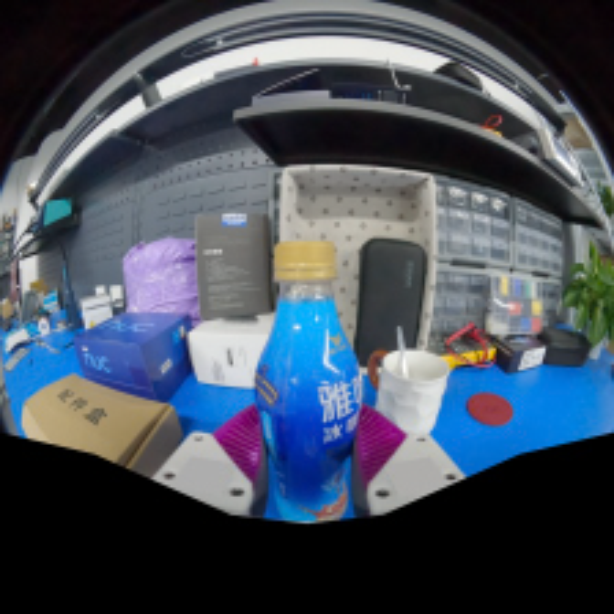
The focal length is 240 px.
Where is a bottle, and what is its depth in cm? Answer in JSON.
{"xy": [308, 374], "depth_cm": 9.2}
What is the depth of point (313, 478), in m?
0.100
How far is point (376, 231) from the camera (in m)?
0.416
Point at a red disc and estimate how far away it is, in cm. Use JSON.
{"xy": [486, 407], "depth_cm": 26.3}
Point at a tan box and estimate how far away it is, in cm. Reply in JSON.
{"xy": [138, 434], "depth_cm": 16.1}
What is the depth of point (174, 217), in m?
0.646
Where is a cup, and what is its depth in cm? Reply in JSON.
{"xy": [412, 401], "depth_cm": 21.8}
